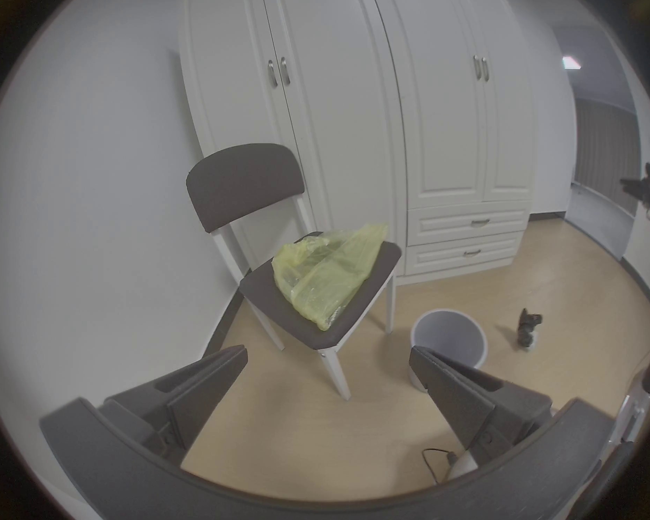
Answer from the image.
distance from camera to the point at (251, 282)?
Approximately 49.4cm.

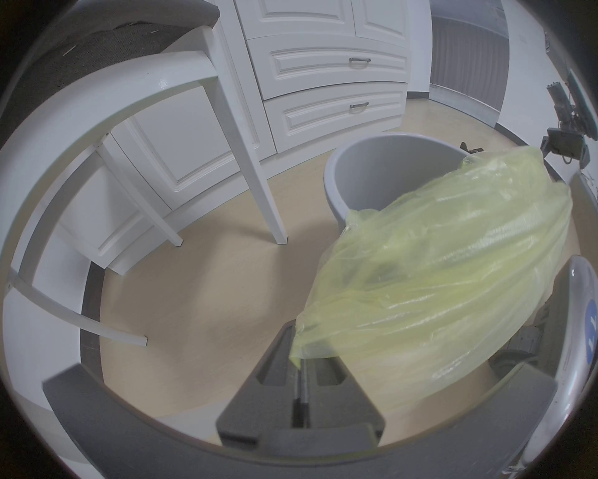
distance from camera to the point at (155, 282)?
Approximately 40.0cm.

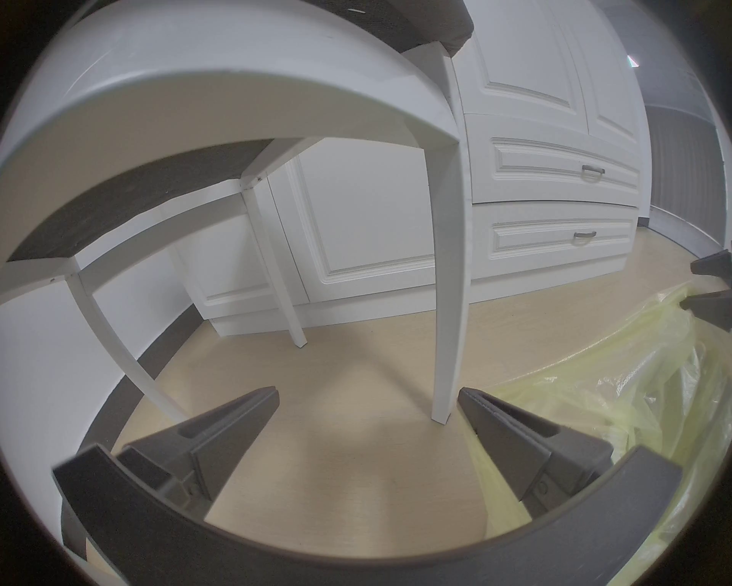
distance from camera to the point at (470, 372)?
Approximately 33.0cm.

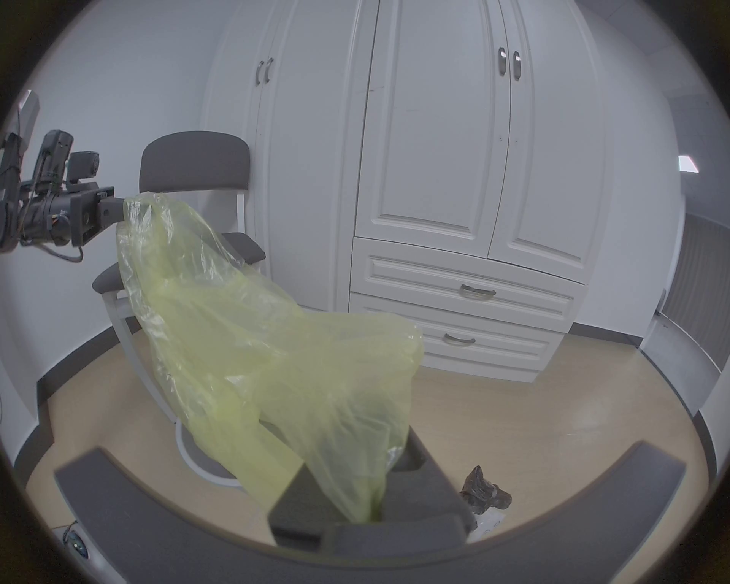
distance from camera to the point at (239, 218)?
Approximately 61.0cm.

